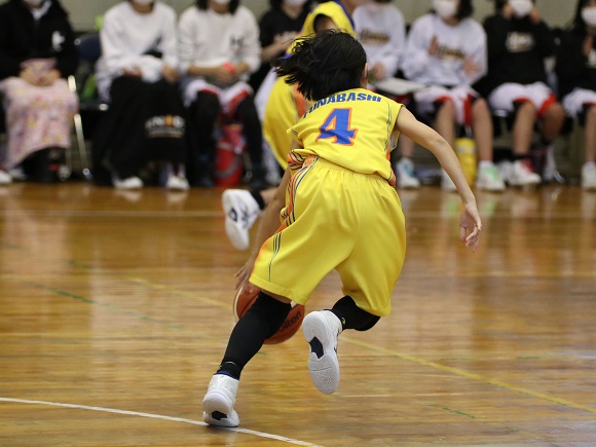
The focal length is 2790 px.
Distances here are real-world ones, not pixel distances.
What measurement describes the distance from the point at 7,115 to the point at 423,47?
12.4 ft

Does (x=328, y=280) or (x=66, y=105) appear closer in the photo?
(x=328, y=280)

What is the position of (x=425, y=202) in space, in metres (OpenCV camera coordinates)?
(0.84, -0.13, 18.26)

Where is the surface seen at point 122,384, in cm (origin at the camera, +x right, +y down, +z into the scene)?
(-49, 45, 783)

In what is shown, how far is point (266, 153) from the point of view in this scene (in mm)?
19890

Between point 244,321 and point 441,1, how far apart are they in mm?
13798

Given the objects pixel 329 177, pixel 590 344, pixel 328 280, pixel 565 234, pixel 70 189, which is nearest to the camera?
pixel 329 177

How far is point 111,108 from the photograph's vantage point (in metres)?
19.1

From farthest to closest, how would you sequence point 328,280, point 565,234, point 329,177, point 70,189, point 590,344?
point 70,189
point 565,234
point 328,280
point 590,344
point 329,177

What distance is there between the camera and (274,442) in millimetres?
6743

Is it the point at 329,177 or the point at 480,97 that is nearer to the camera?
the point at 329,177

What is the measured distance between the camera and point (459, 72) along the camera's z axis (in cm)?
2099

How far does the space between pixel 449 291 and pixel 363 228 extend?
441 cm

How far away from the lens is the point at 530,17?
70.5 ft

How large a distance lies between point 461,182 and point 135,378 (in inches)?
49.9

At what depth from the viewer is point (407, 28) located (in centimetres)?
2207

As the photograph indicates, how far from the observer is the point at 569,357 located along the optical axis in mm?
9161

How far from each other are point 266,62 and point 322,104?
12.8 meters

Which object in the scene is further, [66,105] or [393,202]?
[66,105]

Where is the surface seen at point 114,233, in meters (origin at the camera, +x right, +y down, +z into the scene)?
(-0.93, 0.05, 14.11)

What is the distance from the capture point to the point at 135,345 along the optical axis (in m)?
8.91

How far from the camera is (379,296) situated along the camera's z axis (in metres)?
7.33

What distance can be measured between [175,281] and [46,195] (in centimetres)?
596
